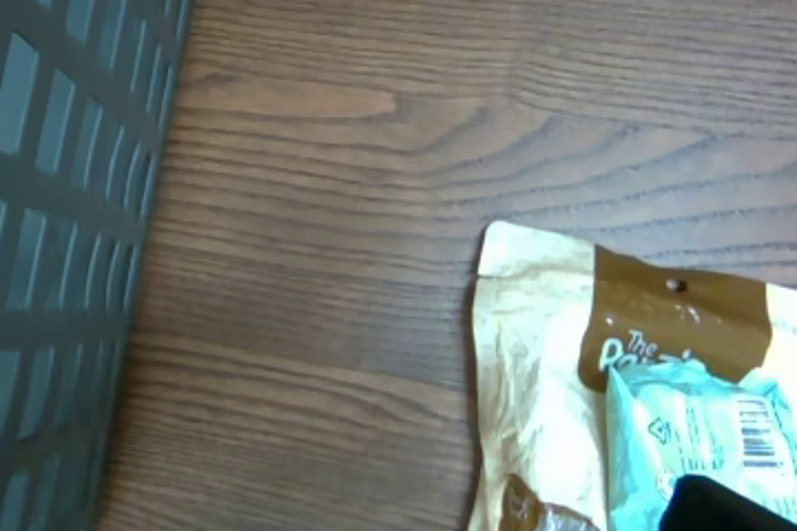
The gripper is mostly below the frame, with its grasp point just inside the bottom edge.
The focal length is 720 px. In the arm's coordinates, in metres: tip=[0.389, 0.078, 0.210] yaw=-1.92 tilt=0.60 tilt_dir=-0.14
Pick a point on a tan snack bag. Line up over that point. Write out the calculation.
Tan snack bag: pixel (585, 310)
Spot straight below the gripper: (367, 398)
Gap right in the picture ≈ 0.085 m
Gap up in the picture ≈ 0.036 m
Picture right, in the arm's axes = (cos(yaw), sin(yaw)) = (cos(-1.92), sin(-1.92)) = (-0.342, -0.940)
Picture up, in the arm's axes = (-sin(yaw), cos(yaw)) = (0.940, -0.342)
Move = gap right × picture right + gap up × picture up = 0.085 × (-0.342, -0.940) + 0.036 × (0.940, -0.342) = (0.005, -0.092) m
New position = tip + move = (0.389, 0.078) + (0.005, -0.092) = (0.394, -0.014) m
Distance to move = √(0.005² + (-0.092)²) = 0.092 m
Lined up to begin with (within 0.02 m)? 0.092 ≥ 0.02, so no
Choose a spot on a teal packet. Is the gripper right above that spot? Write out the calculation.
Teal packet: pixel (698, 423)
Spot straight below the gripper: (367, 398)
Gap right in the picture ≈ 0.116 m
Gap up in the picture ≈ -0.003 m
Picture right, in the arm's axes = (cos(yaw), sin(yaw)) = (cos(-1.92), sin(-1.92)) = (-0.342, -0.940)
Picture up, in the arm's axes = (-sin(yaw), cos(yaw)) = (0.940, -0.342)
Move = gap right × picture right + gap up × picture up = 0.116 × (-0.342, -0.940) + (-0.003) × (0.940, -0.342) = (-0.042, -0.108) m
New position = tip + move = (0.389, 0.078) + (-0.042, -0.108) = (0.347, -0.030) m
Distance to move = √((-0.042)² + (-0.108)²) = 0.116 m
Lined up (within 0.02 m)? 0.116 ≥ 0.02, so no
